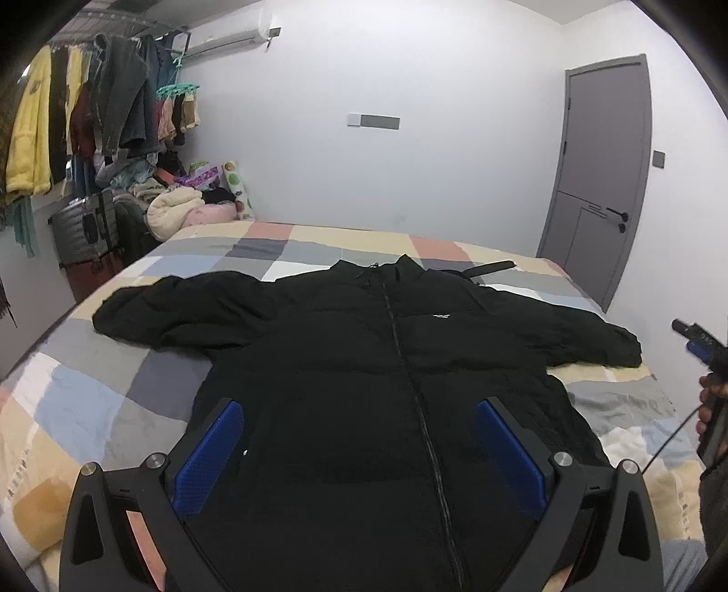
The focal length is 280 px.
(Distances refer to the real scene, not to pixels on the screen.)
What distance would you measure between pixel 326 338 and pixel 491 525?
340mm

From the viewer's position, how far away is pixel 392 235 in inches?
40.64

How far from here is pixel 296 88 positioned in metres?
1.395

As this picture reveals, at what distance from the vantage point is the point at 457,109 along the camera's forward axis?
1412mm

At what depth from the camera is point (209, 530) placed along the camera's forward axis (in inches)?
6.93

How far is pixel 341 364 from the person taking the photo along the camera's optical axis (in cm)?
38.8

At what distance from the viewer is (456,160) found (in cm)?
162.4

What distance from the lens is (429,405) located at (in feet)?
1.101

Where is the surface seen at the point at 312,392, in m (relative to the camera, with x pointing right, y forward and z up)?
(-0.061, 0.343, -0.093)

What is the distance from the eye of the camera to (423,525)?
0.199 metres

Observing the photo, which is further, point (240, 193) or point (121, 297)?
point (240, 193)

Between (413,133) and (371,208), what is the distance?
62.8cm

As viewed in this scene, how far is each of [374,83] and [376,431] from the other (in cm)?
200.2

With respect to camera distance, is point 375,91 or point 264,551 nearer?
point 264,551

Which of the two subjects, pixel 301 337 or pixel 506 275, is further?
pixel 506 275

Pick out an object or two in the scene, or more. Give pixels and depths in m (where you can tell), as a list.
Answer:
- black puffer jacket (391, 378): 0.374 m
- suitcase (82, 232)
- grey door (600, 168)
- clothes rack (91, 105)
- checked bed (113, 401)

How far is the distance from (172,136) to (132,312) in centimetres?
168.0

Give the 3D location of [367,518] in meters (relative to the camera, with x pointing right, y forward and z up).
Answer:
(0.006, 0.207, -0.180)
